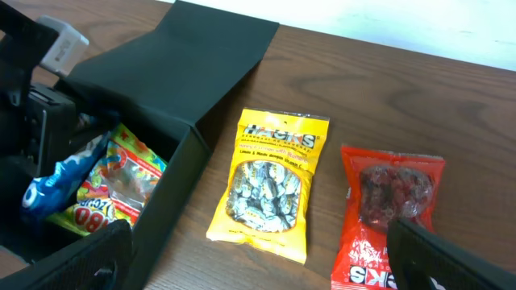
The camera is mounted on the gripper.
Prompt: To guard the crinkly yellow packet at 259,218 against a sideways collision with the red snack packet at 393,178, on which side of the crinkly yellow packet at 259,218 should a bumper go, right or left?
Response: Right

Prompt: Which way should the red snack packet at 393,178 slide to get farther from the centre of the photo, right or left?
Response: Right

